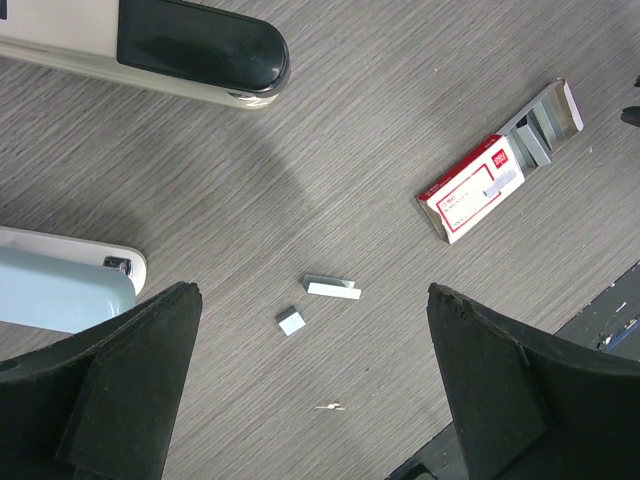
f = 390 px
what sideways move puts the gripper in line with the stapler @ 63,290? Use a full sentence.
Laterally, the stapler @ 63,290 lies away from the gripper tips by 0.106 metres to the left.
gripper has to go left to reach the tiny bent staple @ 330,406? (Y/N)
N
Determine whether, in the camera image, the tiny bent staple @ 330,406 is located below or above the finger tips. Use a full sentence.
The tiny bent staple @ 330,406 appears below the finger tips in the camera image.
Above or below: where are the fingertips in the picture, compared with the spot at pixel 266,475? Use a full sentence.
In the picture, the fingertips are above the spot at pixel 266,475.
